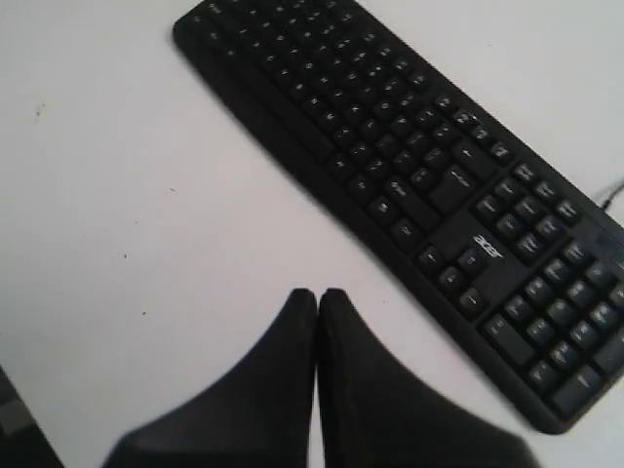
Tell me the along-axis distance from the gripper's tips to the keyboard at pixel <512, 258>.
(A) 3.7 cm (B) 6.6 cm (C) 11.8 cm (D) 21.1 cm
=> D
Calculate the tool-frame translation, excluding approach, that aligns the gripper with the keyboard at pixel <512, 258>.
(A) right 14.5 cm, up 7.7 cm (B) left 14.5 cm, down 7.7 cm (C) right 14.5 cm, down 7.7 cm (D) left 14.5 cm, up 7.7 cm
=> C
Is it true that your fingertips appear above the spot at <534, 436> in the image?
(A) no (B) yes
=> B
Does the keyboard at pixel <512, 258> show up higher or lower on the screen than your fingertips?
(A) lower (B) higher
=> B
